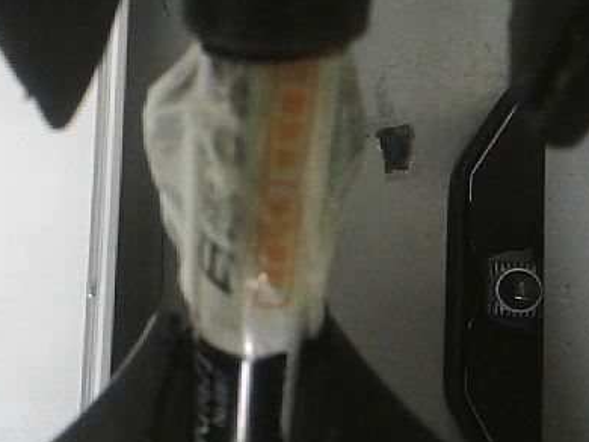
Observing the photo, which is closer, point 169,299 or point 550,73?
point 550,73

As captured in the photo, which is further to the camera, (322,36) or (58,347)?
(58,347)

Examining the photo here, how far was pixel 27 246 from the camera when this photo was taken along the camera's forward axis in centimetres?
35.4

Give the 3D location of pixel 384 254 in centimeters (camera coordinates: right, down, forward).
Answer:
(11.3, 4.2, 94.7)

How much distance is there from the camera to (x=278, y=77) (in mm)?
78

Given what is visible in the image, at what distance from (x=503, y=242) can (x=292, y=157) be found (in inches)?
31.11

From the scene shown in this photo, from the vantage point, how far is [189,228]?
0.09 metres

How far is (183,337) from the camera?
10.2cm

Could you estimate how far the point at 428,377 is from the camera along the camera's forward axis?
928 mm

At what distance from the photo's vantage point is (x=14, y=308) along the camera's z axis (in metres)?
0.35

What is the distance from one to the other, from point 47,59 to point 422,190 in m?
0.89

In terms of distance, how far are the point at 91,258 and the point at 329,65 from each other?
323mm

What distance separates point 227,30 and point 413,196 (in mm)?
889

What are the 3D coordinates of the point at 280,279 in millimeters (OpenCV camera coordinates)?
(-2, 7, 91)

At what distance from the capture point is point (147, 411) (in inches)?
3.22

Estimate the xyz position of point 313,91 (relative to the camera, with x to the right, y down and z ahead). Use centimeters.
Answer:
(0.2, -1.4, 8.0)

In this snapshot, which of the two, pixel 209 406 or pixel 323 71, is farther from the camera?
pixel 209 406

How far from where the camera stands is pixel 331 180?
89mm

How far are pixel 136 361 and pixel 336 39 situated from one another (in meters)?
0.05

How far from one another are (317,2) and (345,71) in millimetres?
12

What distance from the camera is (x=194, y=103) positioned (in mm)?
85

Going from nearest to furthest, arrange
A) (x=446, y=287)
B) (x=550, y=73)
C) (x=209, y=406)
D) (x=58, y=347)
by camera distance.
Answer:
(x=550, y=73)
(x=209, y=406)
(x=58, y=347)
(x=446, y=287)

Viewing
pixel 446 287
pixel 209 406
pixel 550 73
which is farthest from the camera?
pixel 446 287
